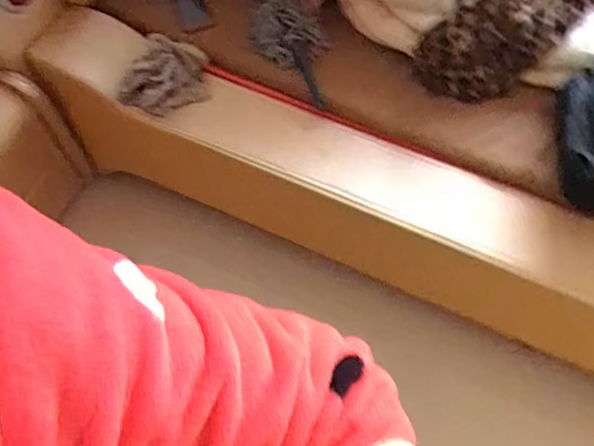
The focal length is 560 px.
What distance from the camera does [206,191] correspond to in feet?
4.93

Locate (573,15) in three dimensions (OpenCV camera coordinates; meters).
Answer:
(0.619, -0.466, 1.283)

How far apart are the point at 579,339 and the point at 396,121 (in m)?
0.74

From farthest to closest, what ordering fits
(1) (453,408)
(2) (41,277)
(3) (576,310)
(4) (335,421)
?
1. (1) (453,408)
2. (3) (576,310)
3. (4) (335,421)
4. (2) (41,277)

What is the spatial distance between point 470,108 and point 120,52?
82.0 cm

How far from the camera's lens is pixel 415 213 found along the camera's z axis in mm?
1381

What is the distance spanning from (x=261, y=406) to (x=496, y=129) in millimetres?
1164

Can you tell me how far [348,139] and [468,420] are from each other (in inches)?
36.75

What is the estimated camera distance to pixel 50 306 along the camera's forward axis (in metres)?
0.17

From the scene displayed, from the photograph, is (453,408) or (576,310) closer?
(576,310)

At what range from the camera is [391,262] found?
151.0cm

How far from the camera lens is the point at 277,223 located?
1.51m

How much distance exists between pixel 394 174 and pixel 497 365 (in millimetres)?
661

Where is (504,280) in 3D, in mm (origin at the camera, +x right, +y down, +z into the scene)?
(527, 146, 1446)

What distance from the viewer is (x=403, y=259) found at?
4.911 feet

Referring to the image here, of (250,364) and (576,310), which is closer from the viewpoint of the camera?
(250,364)

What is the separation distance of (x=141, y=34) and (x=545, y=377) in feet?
4.58

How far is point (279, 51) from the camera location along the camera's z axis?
1.34 m

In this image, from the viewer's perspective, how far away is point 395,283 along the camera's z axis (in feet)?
5.08

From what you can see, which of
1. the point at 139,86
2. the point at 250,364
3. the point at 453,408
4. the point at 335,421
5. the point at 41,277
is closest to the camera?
the point at 41,277

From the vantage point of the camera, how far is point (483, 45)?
49.27 inches

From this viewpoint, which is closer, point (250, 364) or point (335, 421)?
point (250, 364)

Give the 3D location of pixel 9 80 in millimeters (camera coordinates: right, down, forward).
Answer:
(-684, -338, 1283)
